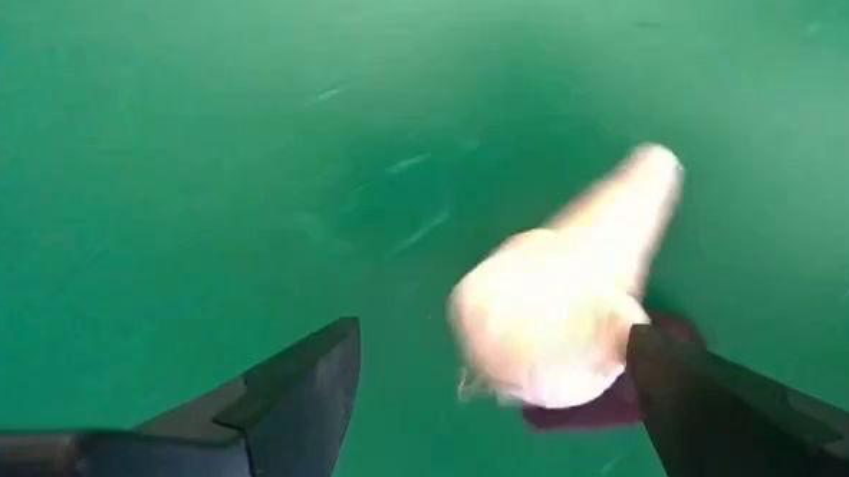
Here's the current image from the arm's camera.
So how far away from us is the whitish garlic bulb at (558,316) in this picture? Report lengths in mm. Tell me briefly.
107 mm.
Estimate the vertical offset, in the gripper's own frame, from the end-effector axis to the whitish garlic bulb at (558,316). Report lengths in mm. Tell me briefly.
Around 6 mm up, I think.
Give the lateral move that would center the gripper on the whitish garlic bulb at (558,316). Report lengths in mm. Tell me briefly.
From here, 13 mm right.
